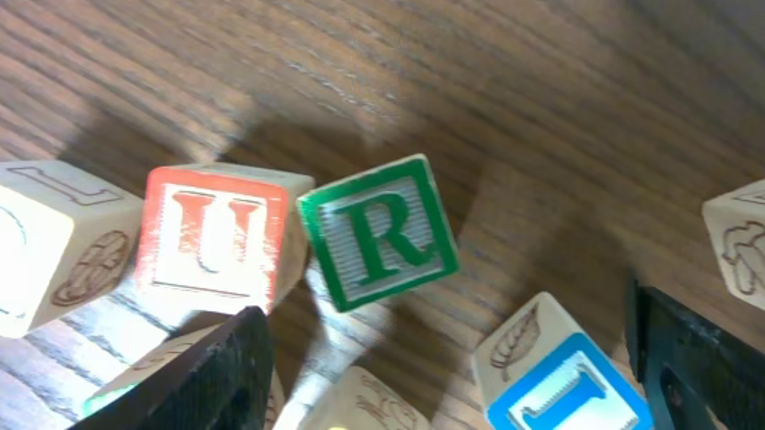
### Looking at the green-framed cube at (374,217), how wide is it?
Best guess: 30 mm.

### Estimate the camera's range to the green-framed cube at (374,217).
106 mm or so.

